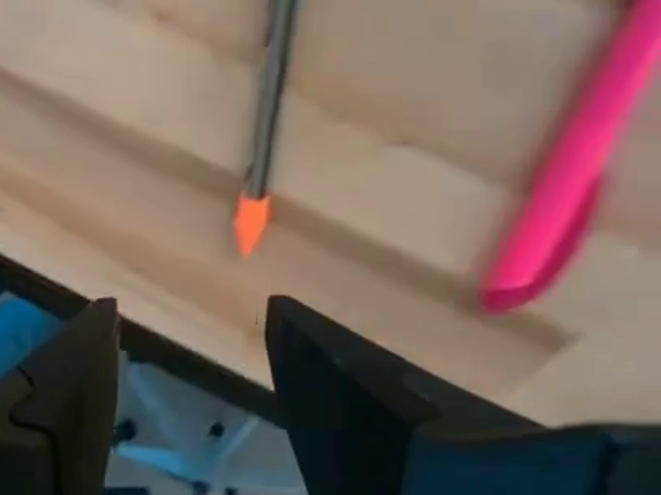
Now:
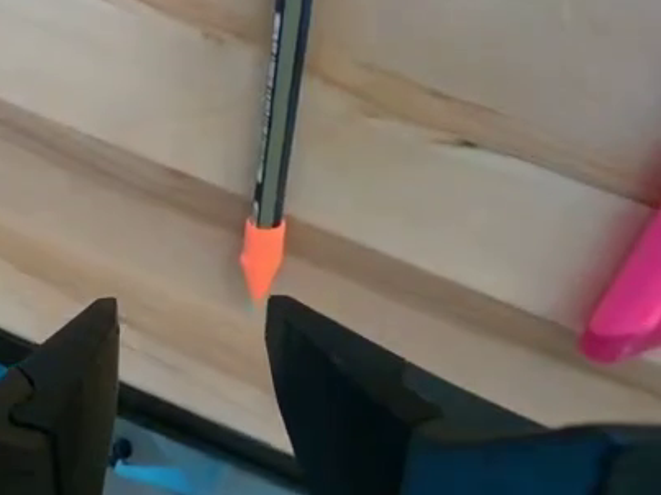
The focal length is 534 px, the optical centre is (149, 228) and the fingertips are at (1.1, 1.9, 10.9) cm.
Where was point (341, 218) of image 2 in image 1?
[311, 195]
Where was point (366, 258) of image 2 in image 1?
[328, 226]
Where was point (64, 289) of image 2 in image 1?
[93, 242]
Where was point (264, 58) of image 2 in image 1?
[256, 74]
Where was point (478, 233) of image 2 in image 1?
[409, 211]
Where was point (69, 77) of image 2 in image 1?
[112, 80]
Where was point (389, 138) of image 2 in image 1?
[348, 138]
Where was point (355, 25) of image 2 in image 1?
[323, 55]
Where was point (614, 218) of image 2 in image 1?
[503, 203]
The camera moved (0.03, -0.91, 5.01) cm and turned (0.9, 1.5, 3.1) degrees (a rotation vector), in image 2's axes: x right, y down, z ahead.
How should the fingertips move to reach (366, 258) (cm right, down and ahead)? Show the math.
Match in image 1: (328, 226)
Lens distortion: small
Without the rotation = (328, 226) rotated by (-0.9, -1.5, -3.1) degrees = (312, 225)
Parallax in x = 312 − 366 = -54 px
Pixels from centre = 312 − 149 = 163 px
Depth = (focal length × move right − pixels from centre × move ahead) / parallax = (534 × 0.03 − 163 × 5.01) / (-54) = (16.02 − 816.63) / (-54) = -800.61 / (-54) = 14.8 cm
Right of the camera = (x − centre x) × depth / focal length = (366 − 149) × 14.8 / 534 = 6.0 cm
Down from the camera = (y − centre y) × depth / focal length = (258 − 228) × 14.8 / 534 = 0.8 cm
Offset = (right, down, depth) − fingertips = (6.0, 0.8, 14.8) − (1.1, 1.9, 10.9) = (4.9, -1.1, 3.9) cm
Between the fingers? no
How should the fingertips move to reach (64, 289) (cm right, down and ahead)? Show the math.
Match in image 1: (93, 242)
Lens distortion: small
Without the rotation = (93, 242) rotated by (-0.9, -1.5, -3.1) degrees = (80, 254)
Parallax in y = 254 − 289 = -35 px
Pixels from centre = 254 − 228 = 26 px
Depth = (focal length × move down − pixels from centre × move ahead) / parallax = (534 × (-0.91) − 26 × 5.01) / (-35) = (-485.94 − 130.26) / (-35) = -616.2 / (-35) = 17.6 cm
Right of the camera = (x − centre x) × depth / focal length = (64 − 149) × 17.6 / 534 = -2.8 cm
Down from the camera = (y − centre y) × depth / focal length = (289 − 228) × 17.6 / 534 = 2.0 cm
Offset = (right, down, depth) − fingertips = (-2.8, 2.0, 17.6) − (1.1, 1.9, 10.9) = (-3.9, 0.1, 6.7) cm
Between the fingers? no
